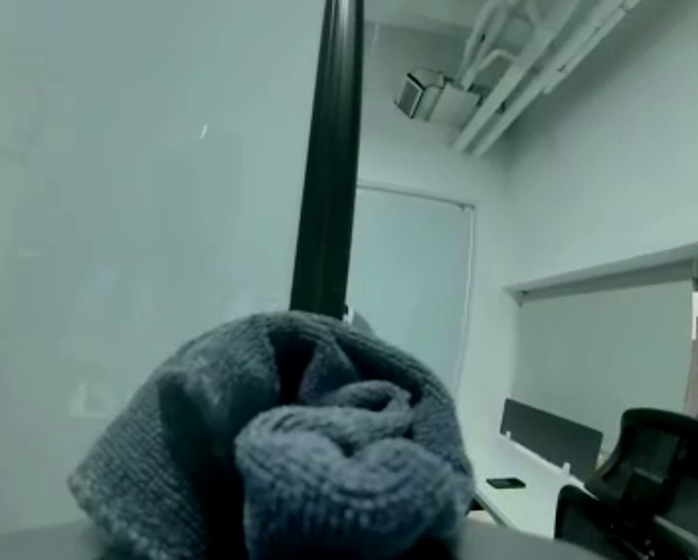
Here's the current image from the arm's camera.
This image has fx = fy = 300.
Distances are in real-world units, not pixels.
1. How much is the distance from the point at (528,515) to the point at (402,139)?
2.43m
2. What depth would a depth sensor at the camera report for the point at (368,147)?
2.31m
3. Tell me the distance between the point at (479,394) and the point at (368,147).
1.97m
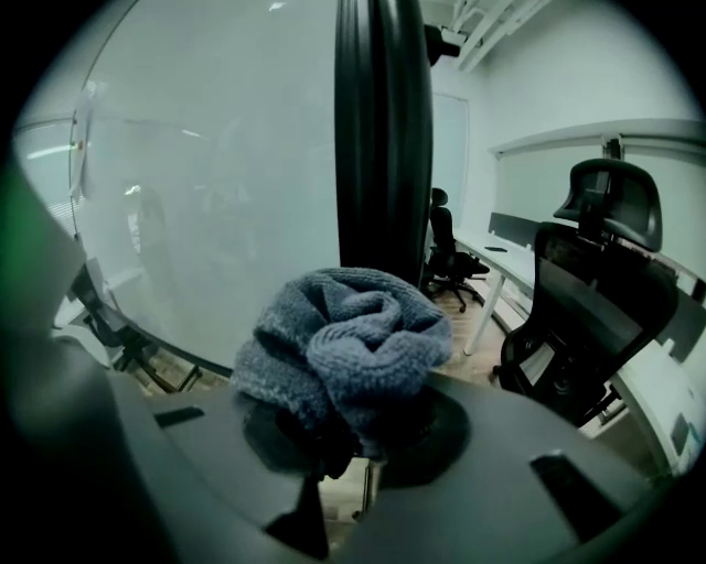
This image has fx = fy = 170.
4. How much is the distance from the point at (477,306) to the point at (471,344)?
0.73m
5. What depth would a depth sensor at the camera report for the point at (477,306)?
1.57m
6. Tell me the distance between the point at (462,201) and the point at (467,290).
1.05m
